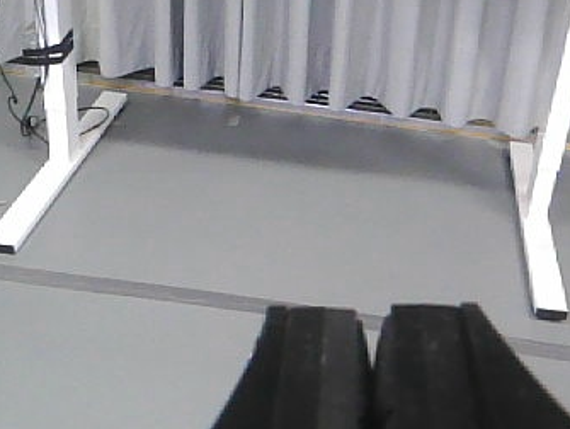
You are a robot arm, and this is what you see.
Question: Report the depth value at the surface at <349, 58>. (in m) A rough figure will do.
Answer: 2.2 m

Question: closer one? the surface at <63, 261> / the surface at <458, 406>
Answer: the surface at <458, 406>

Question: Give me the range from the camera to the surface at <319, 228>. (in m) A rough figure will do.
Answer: 1.8 m

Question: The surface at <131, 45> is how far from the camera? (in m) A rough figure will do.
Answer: 2.3 m

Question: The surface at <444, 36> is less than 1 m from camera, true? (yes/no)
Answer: no

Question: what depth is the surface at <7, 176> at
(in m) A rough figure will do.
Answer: 1.9 m

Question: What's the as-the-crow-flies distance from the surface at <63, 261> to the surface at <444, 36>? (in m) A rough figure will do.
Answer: 1.1 m

